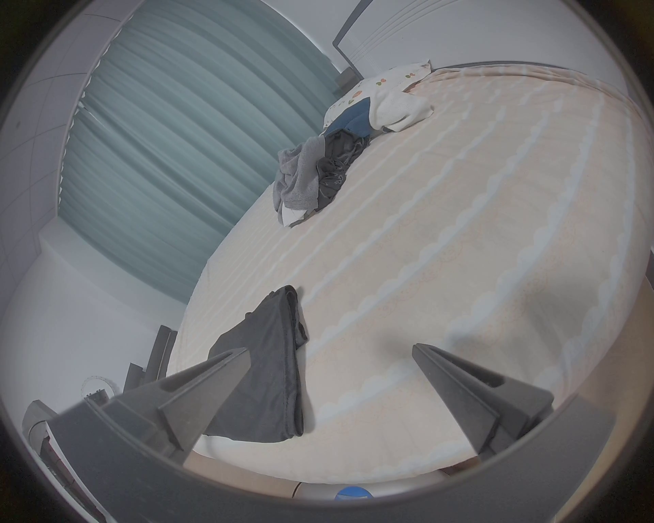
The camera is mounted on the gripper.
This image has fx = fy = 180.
Which is nearer to us in this shot, point (x=264, y=171) or point (x=380, y=394)? Format: JSON
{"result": "point (x=380, y=394)"}
What's the camera's distance to point (x=228, y=185)? Use mm. Format: JSON
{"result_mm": 1408}
Say the depth of point (x=284, y=412). Use mm. Format: JSON
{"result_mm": 162}
Report the depth value at point (x=266, y=115). Use mm. Format: JSON
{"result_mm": 1122}
Which is the more faraway one, point (x=216, y=130) or point (x=290, y=402)? Format: JSON
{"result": "point (x=216, y=130)"}
